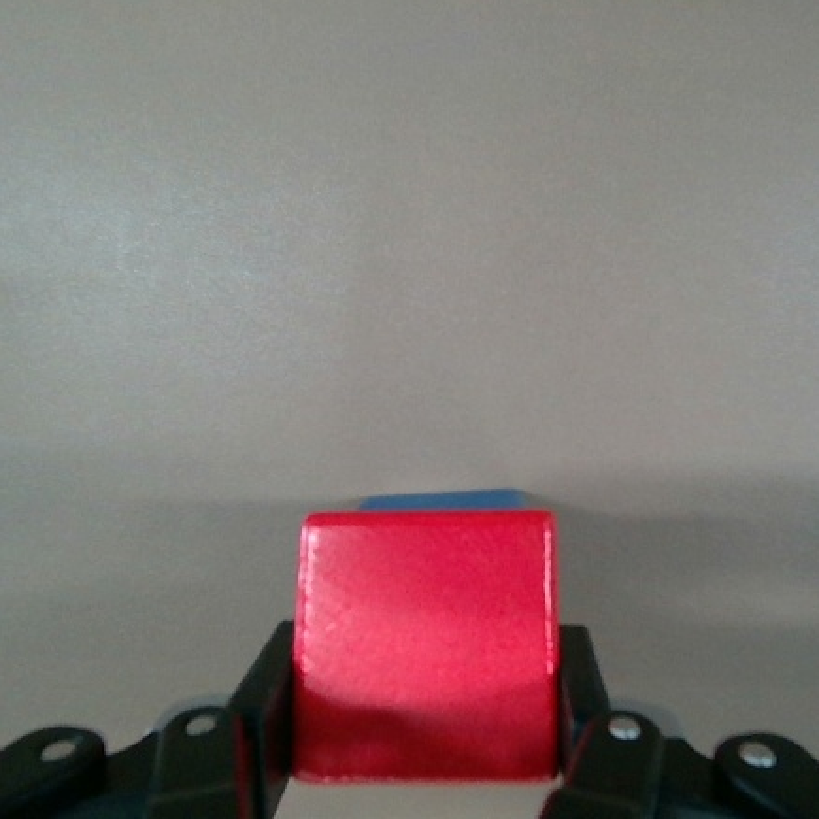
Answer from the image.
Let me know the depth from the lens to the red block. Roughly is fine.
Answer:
~0.13 metres
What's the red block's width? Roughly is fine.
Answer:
~0.05 metres
